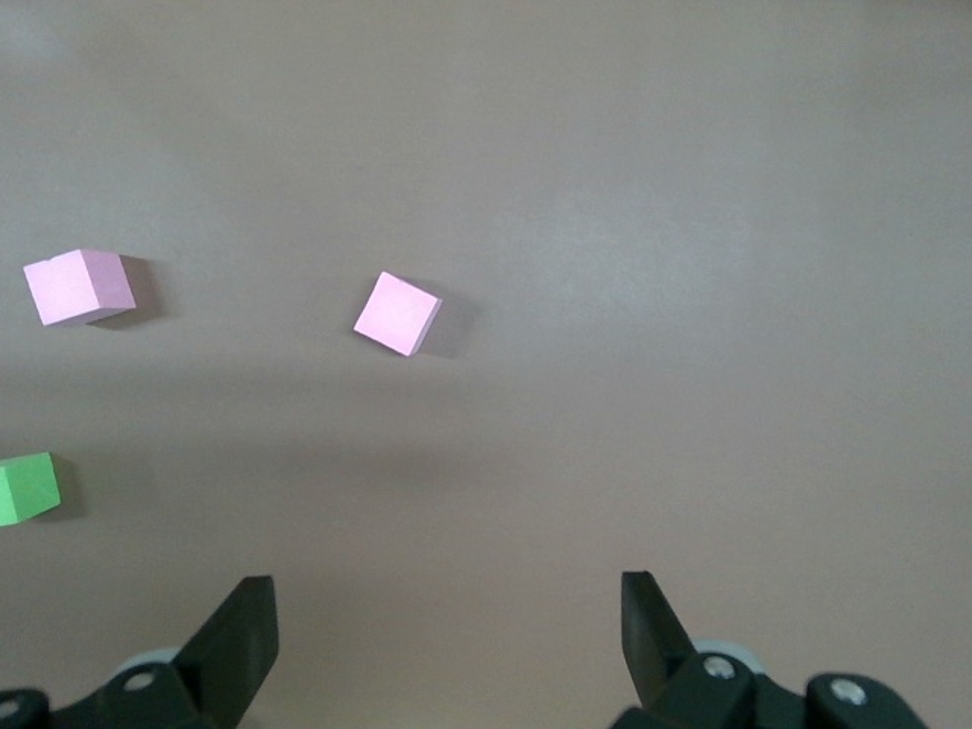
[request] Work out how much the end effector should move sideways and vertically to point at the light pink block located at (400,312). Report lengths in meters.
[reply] 0.071 m left, then 0.065 m up
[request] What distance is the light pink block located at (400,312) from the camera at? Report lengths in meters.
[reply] about 0.560 m
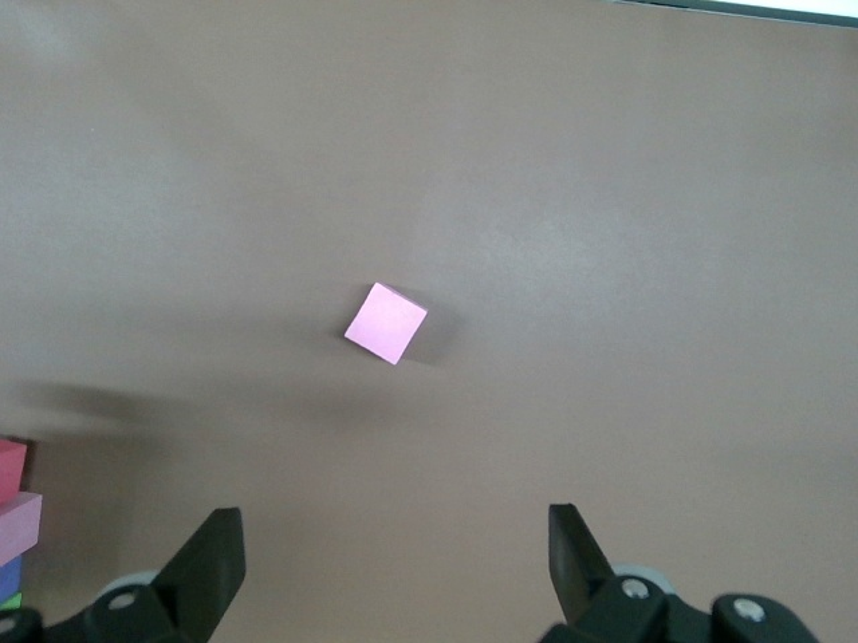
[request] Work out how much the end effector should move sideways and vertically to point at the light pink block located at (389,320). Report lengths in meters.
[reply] 0.028 m left, then 0.022 m up
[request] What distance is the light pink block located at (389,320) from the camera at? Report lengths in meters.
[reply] about 0.513 m
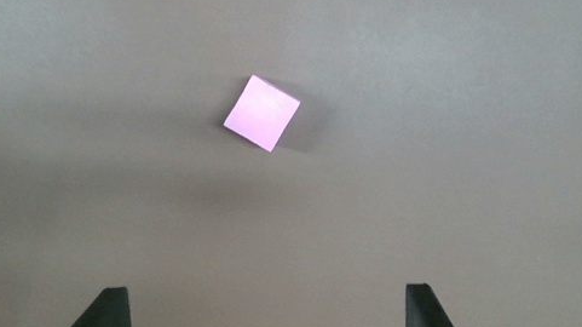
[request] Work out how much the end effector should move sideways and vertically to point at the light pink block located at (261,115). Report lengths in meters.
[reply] 0.027 m left, then 0.026 m up
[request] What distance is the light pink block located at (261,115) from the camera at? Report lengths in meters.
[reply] about 0.499 m
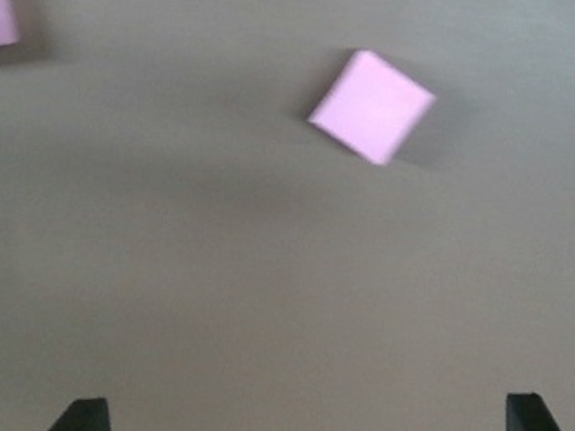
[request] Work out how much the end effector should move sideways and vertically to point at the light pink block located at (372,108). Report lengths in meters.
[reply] 0.026 m right, then 0.059 m up
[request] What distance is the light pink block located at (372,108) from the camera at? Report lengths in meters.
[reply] about 0.478 m
